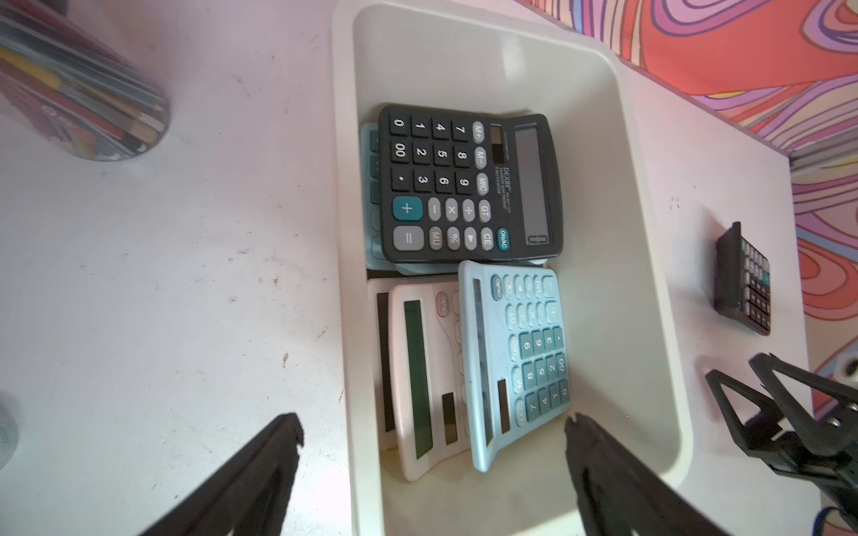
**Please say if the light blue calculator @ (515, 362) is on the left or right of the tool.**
Right.

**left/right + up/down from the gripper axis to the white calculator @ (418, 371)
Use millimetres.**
Left 9 millimetres; down 70 millimetres.

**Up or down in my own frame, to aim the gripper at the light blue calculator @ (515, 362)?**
Down.

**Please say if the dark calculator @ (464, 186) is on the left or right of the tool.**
Right.

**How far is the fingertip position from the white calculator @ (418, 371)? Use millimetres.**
117 millimetres.

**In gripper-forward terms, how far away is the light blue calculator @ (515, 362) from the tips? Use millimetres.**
106 millimetres.

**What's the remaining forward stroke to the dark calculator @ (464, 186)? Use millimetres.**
178 millimetres.

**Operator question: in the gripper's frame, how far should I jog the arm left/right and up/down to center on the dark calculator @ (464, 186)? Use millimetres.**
Right 27 millimetres; up 31 millimetres.

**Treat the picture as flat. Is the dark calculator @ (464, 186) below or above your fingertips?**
Above.

